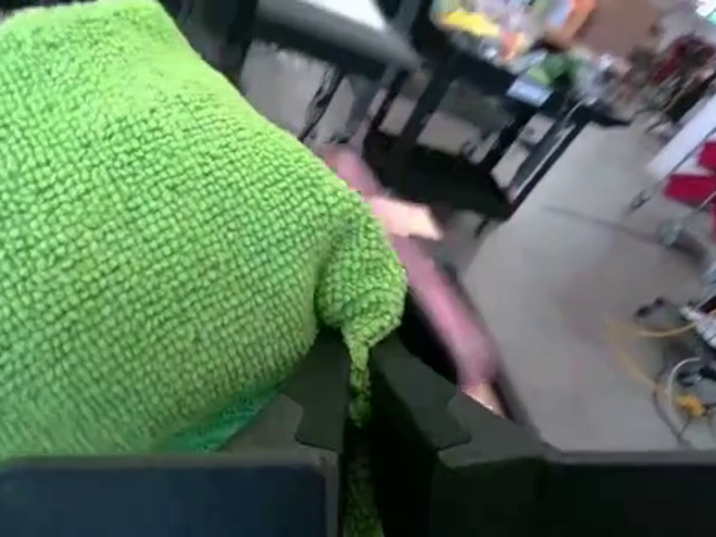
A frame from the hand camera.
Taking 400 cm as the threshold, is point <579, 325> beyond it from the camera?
no
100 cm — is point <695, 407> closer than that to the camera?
no
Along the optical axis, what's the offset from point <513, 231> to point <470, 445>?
-306 cm
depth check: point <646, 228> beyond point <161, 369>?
yes
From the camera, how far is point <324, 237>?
9 cm
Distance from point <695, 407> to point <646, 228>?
192 cm
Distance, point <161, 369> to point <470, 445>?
5 cm
